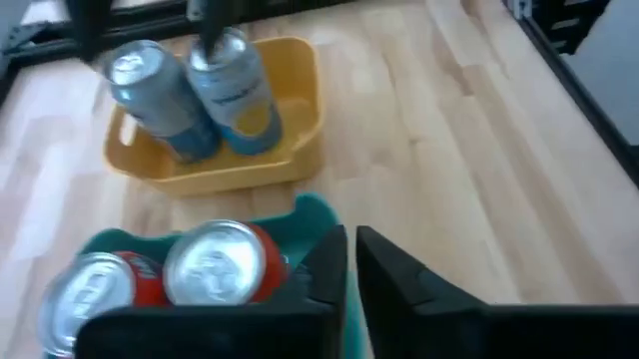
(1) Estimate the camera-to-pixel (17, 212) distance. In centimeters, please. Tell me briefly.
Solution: Pixel (17, 212) has a depth from the camera of 36.5 centimeters.
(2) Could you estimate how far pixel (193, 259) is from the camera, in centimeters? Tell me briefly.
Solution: Pixel (193, 259) is at a depth of 17.9 centimeters.
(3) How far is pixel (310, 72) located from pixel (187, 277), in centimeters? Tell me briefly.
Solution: The real-world distance between pixel (310, 72) and pixel (187, 277) is approximately 25.2 centimeters.
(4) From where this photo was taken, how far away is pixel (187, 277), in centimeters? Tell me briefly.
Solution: Seen from the camera, pixel (187, 277) lies at a depth of 17.5 centimeters.
